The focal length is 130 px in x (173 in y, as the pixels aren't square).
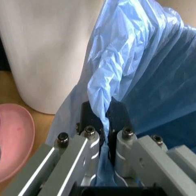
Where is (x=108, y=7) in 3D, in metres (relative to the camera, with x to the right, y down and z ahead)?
(0.010, -0.067, 0.132)

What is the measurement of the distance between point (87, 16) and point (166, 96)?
0.24 m

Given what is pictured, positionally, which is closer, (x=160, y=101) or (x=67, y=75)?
(x=160, y=101)

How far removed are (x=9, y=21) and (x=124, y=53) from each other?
33.0cm

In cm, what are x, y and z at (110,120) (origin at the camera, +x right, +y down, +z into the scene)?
(0.9, 1.3, 10.4)

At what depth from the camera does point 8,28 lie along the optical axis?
1.064 feet

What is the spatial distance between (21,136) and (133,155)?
46.2 cm

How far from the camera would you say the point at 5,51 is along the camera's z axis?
1.312 feet

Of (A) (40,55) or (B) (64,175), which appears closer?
(B) (64,175)

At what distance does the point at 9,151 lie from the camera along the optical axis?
1.341ft

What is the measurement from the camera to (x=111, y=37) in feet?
0.41

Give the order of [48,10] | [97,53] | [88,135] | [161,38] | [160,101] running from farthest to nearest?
[48,10], [160,101], [161,38], [97,53], [88,135]

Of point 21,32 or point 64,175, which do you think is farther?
point 21,32

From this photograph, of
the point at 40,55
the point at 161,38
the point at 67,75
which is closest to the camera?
the point at 161,38

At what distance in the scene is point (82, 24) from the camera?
34.7cm

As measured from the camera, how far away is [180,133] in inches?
8.88

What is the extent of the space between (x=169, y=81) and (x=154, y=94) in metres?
0.02

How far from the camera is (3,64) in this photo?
1.816 feet

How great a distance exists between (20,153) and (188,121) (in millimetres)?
451

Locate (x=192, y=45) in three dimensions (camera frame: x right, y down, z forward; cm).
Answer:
(12.4, -5.2, 18.1)

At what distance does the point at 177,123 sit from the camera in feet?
0.74

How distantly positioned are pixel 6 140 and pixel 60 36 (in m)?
0.32

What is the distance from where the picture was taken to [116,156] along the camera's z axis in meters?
0.09
